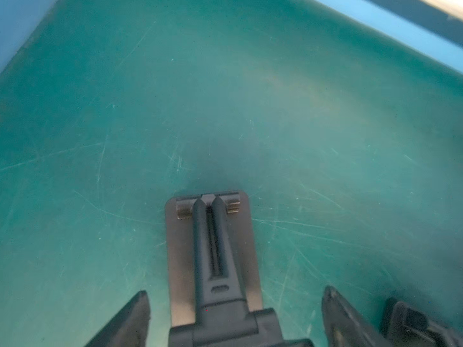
Prompt: The gripper tips — how far from the bare grey-and-black folding phone stand at pixel (213, 245)?
A) 9.8 cm B) 4.9 cm C) 19.5 cm D) 2.5 cm
Response: B

